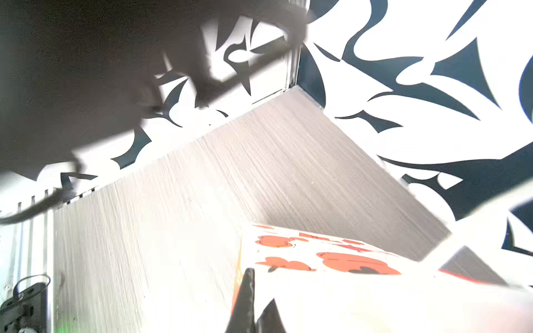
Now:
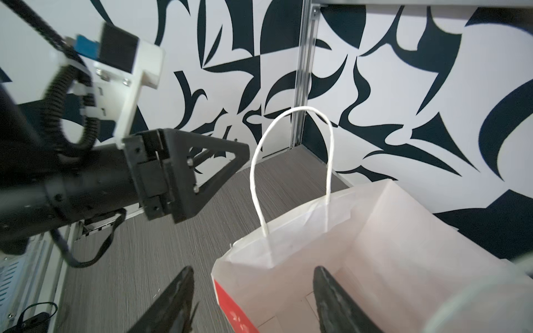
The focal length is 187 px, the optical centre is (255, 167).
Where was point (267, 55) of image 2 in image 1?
out of view
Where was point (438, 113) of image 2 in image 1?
[475, 39]
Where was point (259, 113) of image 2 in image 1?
[244, 47]
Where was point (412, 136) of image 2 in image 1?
[433, 72]
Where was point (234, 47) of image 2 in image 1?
out of view
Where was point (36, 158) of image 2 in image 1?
moved
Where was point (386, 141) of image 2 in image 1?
[398, 79]
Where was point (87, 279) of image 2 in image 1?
[76, 247]
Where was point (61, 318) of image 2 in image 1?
[58, 285]
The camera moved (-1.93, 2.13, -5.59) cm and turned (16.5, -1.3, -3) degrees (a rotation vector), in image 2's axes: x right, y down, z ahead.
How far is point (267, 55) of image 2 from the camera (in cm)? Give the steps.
Match in image 1: out of view, so can't triangulate
Estimated depth ≈ 51.8 cm
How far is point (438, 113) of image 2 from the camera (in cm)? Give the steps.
Match in image 1: (475, 39)
Lens distortion: small, but non-square pixels can throw off triangulation
Estimated depth ≈ 34.3 cm
